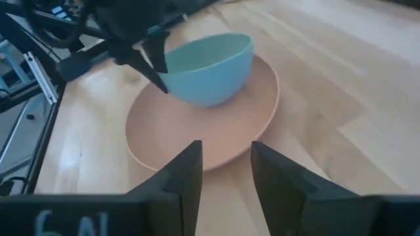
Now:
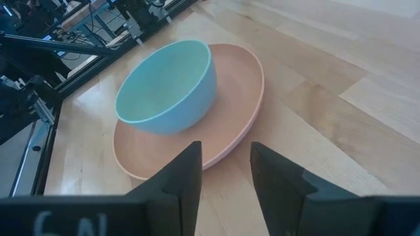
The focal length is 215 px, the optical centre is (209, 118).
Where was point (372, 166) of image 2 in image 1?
hidden
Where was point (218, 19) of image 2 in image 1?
[233, 27]
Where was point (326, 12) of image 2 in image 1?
[339, 43]
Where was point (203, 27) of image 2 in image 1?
[218, 31]
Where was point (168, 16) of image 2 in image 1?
[185, 13]
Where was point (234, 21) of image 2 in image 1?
[249, 33]
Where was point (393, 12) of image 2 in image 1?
[400, 57]
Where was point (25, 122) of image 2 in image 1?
[27, 94]
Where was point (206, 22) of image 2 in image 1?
[221, 27]
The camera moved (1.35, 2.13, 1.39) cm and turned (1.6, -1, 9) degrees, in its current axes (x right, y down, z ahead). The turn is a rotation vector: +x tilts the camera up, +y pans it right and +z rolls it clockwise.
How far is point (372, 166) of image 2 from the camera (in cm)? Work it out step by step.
In image 1: hidden, so can't triangulate
Depth: about 18.6 cm
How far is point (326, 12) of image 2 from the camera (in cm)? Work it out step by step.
In image 1: (339, 43)
Lens distortion: small
Corrected for the turn = (339, 43) rotated by (-1.6, 1, -9) degrees = (330, 29)
Disparity in y = 29 - 12 = 17 px
Pixels from centre = 29 - 118 = -89 px
Depth = (focal length * move down - pixels from centre * move ahead) / disparity = (215 * 2.13 - (-89) * 1.39) / 17 = (457.95 - (-123.71)) / 17 = 581.66 / 17 = 34.2 cm
